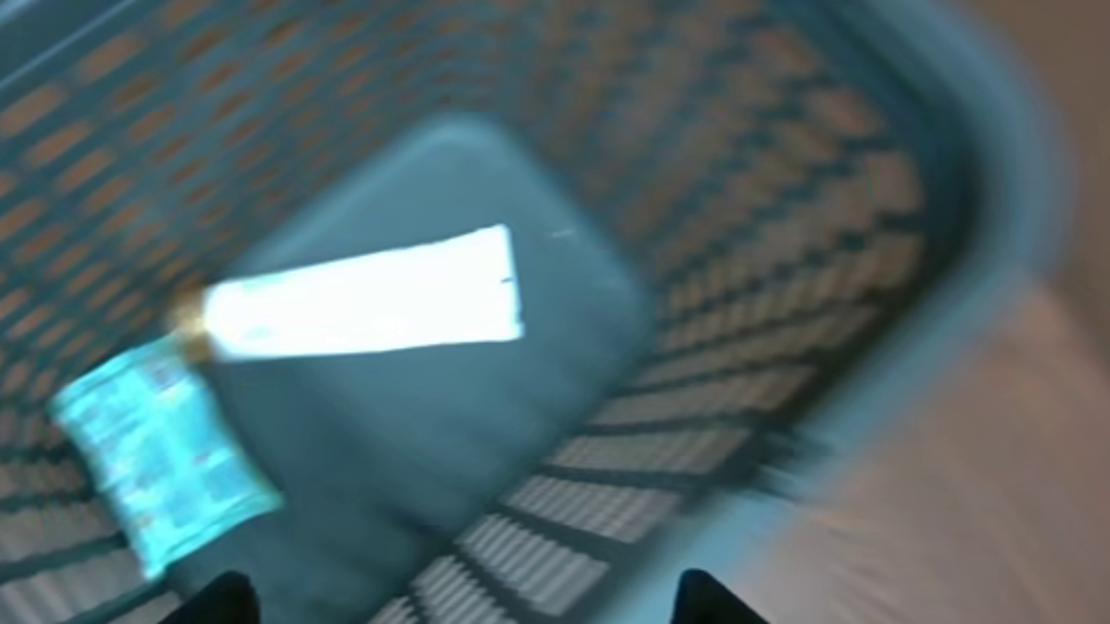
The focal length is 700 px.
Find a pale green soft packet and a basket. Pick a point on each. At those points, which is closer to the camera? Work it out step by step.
Pale green soft packet: at (179, 480), depth ~ 42.1 cm
Basket: at (747, 147), depth ~ 32.4 cm
Depths: 32.4 < 42.1
Closer: basket
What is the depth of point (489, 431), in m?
0.459
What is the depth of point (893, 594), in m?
0.489
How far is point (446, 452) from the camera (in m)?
0.454
